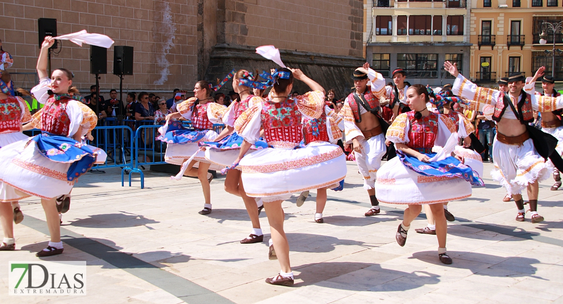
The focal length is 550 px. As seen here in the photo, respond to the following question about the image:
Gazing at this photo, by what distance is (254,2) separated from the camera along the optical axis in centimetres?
2047

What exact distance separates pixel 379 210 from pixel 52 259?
14.5ft

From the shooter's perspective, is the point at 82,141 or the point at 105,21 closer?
the point at 82,141

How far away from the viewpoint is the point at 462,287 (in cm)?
450

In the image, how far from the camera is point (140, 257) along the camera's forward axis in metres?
5.37

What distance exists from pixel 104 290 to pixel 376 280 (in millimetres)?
2244

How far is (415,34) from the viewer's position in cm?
5031

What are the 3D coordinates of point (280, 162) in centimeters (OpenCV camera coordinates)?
(-1, 9, 446)

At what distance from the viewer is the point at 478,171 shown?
6.99 m

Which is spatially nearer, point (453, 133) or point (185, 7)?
point (453, 133)

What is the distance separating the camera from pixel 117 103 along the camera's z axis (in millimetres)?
14445

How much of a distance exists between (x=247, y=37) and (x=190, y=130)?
41.0 feet

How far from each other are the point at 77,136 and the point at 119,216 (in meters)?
2.15

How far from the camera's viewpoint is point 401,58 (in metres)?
50.2

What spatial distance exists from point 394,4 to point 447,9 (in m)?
4.91

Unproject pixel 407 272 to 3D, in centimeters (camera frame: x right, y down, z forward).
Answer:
(113, 109, 492)

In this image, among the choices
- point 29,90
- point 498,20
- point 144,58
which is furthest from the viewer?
point 498,20

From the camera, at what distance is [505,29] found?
1981 inches

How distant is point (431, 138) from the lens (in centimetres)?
537

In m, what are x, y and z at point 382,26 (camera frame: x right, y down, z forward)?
(9.31, -11.55, 50.41)

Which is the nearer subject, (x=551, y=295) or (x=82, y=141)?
(x=551, y=295)

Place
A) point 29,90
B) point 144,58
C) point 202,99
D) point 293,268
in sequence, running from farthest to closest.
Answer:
point 144,58 > point 29,90 > point 202,99 > point 293,268

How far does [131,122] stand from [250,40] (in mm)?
8665
